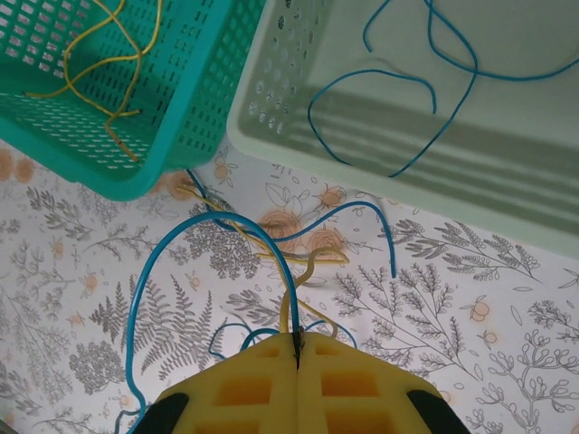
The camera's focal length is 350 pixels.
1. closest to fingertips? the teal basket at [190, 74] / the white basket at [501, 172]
The teal basket
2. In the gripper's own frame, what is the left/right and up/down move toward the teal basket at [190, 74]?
Left 6.0 cm, then up 6.0 cm
